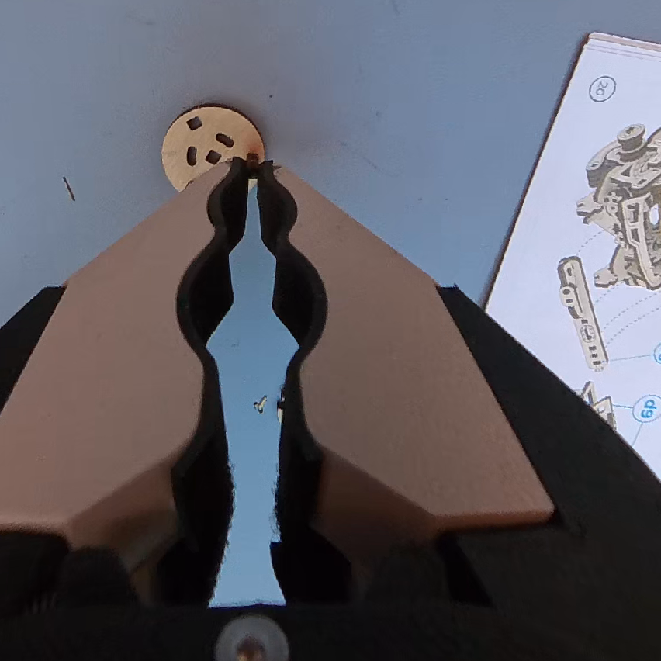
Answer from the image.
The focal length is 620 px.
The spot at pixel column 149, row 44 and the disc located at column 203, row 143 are 3 centimetres apart.
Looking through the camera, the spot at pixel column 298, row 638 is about 6 centimetres away.
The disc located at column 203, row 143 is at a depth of 15 centimetres.
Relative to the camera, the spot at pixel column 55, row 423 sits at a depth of 7 centimetres.
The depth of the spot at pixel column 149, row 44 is 13 centimetres.
